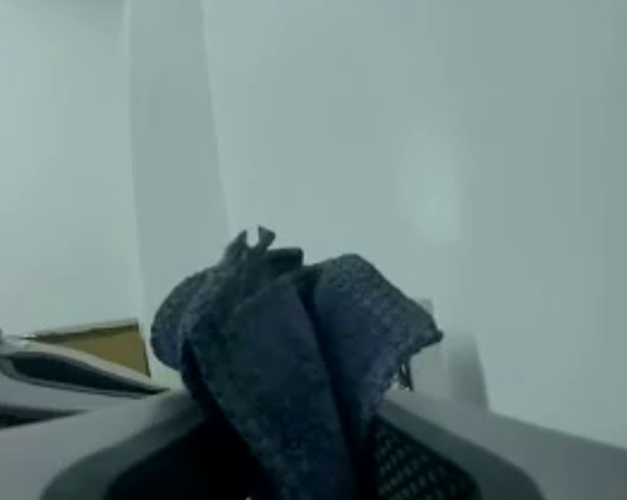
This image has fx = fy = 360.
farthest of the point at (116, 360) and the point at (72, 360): the point at (116, 360)
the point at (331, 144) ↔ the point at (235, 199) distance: 0.338 m
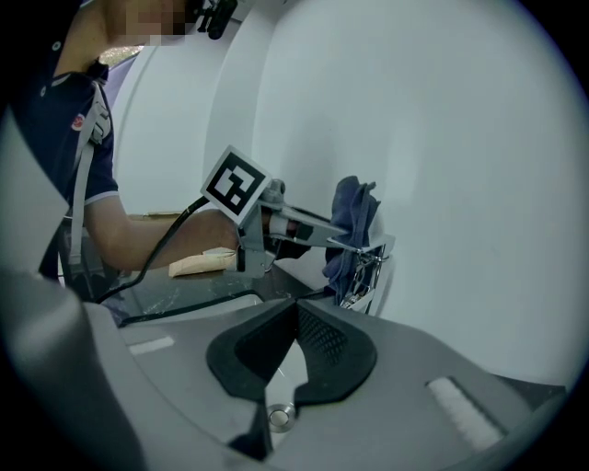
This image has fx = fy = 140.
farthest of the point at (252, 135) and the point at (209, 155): the point at (252, 135)
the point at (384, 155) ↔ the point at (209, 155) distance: 0.572 m
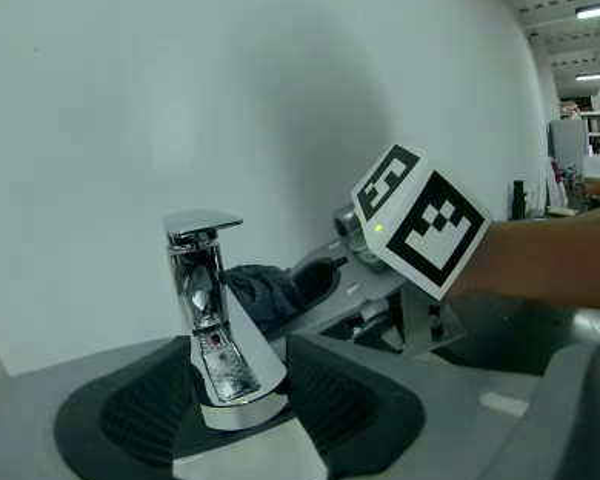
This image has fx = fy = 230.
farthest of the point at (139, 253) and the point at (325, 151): the point at (325, 151)
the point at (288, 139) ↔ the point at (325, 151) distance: 0.059 m
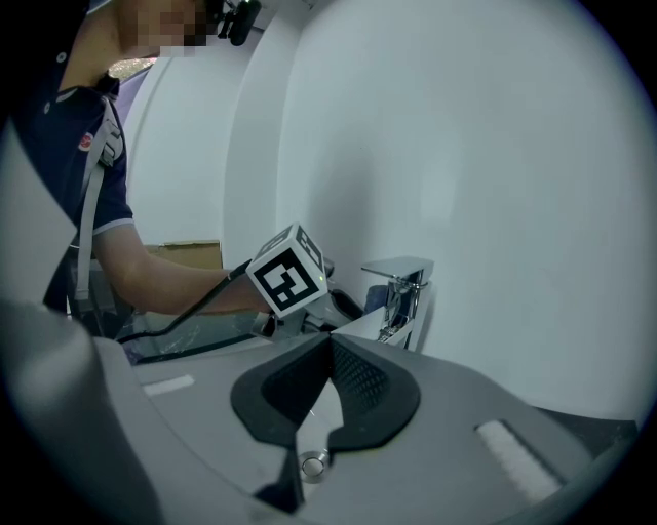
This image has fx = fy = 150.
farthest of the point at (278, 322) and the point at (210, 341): the point at (210, 341)
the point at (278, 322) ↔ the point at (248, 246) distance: 0.454 m
